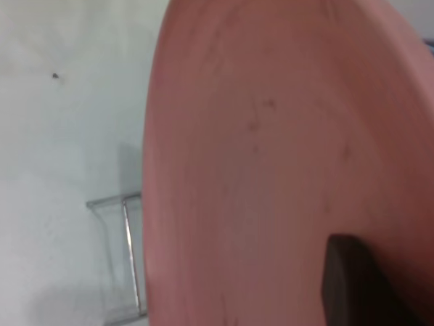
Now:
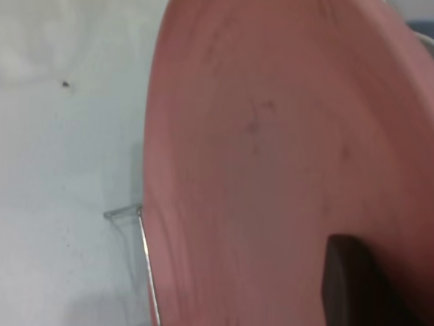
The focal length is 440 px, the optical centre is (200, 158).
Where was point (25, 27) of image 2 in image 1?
[19, 19]
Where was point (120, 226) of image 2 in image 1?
[101, 214]
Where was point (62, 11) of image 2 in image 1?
[56, 5]
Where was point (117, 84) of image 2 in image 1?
[105, 79]
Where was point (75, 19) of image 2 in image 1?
[68, 14]
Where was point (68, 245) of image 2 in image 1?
[51, 231]
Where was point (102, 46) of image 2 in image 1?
[93, 42]
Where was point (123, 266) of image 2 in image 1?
[103, 254]
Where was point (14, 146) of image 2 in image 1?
[2, 133]
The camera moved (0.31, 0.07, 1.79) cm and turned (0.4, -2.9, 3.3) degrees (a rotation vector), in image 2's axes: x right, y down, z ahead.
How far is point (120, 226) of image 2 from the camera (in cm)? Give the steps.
In image 1: (101, 214)
Lens distortion: small
With the camera's turn undone = (101, 214) rotated by (-0.4, 2.9, -3.3) degrees = (127, 221)
Parallax in x = 127 - 120 = 7 px, too small to triangulate
Estimated depth: about 32.1 cm
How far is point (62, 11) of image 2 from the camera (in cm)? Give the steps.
In image 1: (56, 5)
Lens distortion: small
With the camera's turn undone = (56, 5) rotated by (-0.4, 2.9, -3.3) degrees = (72, 19)
Parallax in x = 72 - 62 = 10 px
Pixels from centre = 72 - 200 = -128 px
Depth = (focal length * move right - pixels from centre * move ahead) / parallax = (440 * 0.31 - (-128) * 1.79) / 10 = (136.4 - (-229.12)) / 10 = 365.52 / 10 = 36.6 cm
